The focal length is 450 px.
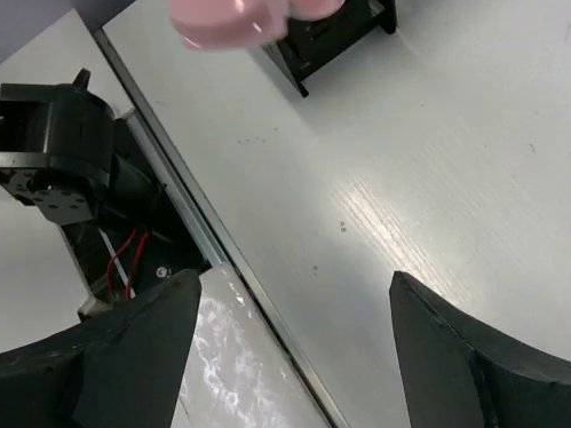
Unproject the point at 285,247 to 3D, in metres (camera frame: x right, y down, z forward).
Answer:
(0.000, 0.028, 0.377)

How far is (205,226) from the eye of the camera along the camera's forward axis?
0.410 m

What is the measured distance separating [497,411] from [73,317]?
0.432m

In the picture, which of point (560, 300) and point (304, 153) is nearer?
point (560, 300)

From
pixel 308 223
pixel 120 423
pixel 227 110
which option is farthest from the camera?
pixel 227 110

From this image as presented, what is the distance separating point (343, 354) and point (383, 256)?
0.081 m

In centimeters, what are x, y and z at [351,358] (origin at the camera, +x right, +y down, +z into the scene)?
(5.0, 10.8, 33.0)

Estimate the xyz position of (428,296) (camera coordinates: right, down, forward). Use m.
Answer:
(0.037, 0.022, 0.115)

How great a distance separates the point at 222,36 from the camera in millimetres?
77

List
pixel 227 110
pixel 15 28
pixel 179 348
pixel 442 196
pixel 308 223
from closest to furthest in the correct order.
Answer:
pixel 179 348 < pixel 442 196 < pixel 308 223 < pixel 227 110 < pixel 15 28

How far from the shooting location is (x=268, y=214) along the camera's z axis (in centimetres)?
39.4

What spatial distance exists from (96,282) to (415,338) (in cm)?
38.1

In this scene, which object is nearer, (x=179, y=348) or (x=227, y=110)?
(x=179, y=348)

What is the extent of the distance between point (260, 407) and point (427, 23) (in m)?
0.361

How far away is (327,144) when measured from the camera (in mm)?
398

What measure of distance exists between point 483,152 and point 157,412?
1.052 feet

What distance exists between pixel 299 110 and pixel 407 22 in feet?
0.429

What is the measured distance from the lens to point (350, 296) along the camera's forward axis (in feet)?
1.135

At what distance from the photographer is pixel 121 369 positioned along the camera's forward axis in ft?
0.300

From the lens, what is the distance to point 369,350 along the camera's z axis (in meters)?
0.328

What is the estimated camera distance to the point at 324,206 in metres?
0.379

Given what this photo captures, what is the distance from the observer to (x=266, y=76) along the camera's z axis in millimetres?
446

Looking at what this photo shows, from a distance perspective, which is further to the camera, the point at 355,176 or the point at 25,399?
the point at 355,176
